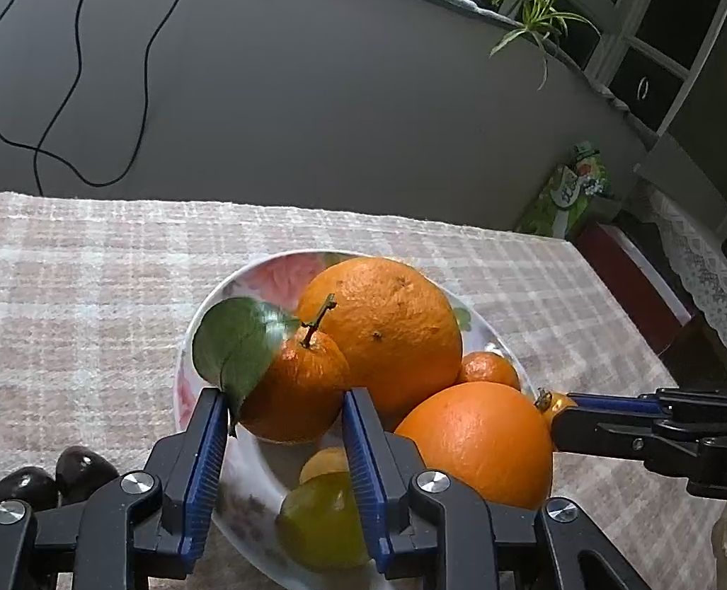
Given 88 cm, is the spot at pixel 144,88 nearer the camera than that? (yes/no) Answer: Yes.
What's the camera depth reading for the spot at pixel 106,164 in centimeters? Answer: 46.9 cm.
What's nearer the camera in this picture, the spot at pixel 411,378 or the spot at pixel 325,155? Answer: The spot at pixel 411,378.
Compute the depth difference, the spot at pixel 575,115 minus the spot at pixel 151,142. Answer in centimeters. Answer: 29.6 cm.
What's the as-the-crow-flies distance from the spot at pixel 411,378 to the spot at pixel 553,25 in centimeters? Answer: 52.5 cm.
